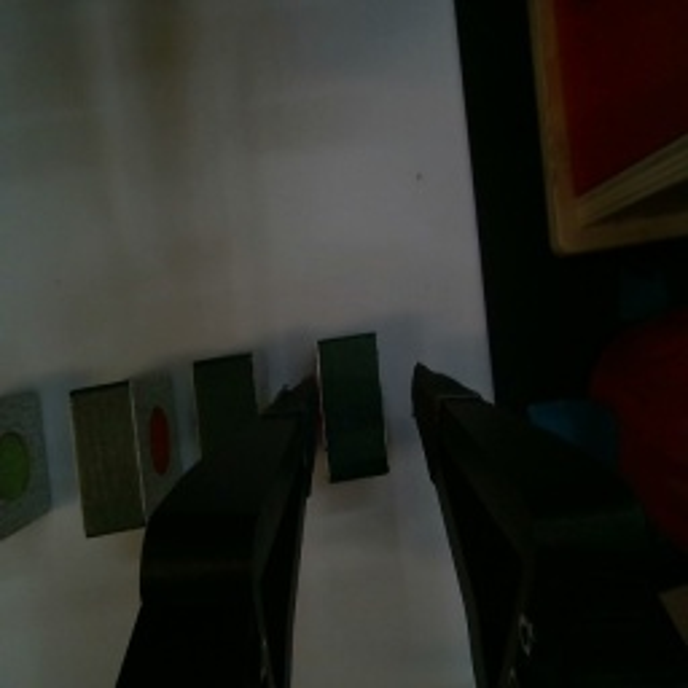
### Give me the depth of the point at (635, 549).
7.1 centimetres.

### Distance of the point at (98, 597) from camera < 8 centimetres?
No.

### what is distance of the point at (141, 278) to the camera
17.3 centimetres.

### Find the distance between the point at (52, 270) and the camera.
17.1 centimetres.

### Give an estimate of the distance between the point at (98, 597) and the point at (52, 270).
10.3 centimetres.

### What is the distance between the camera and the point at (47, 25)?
17.2 centimetres.

